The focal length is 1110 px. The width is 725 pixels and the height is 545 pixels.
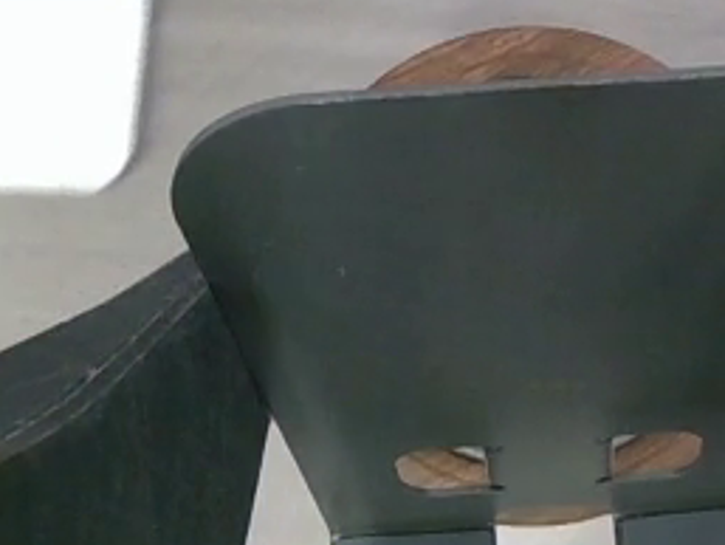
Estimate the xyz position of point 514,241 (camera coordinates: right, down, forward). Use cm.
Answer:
(1.6, -0.3, 11.2)

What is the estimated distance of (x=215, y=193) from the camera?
109 mm

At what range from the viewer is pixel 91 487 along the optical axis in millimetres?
96

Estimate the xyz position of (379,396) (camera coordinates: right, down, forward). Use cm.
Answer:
(0.2, 1.5, 13.7)

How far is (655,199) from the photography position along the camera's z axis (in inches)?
4.16

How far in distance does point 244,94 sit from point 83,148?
1.97 inches

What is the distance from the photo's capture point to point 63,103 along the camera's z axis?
350 mm

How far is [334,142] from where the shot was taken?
0.103 m

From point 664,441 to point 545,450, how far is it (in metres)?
0.016

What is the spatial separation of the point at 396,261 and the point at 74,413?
0.036 metres

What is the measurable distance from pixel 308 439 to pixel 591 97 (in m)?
0.066

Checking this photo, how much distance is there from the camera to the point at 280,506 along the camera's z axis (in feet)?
1.117

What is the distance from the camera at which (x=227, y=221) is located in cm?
11.2

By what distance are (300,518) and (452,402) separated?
0.693 feet

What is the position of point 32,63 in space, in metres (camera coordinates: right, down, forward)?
(-0.099, -0.064, 0.352)

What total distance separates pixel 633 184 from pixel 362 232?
0.090ft

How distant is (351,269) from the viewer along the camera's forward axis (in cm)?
11.7

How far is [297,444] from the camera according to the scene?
0.481 feet
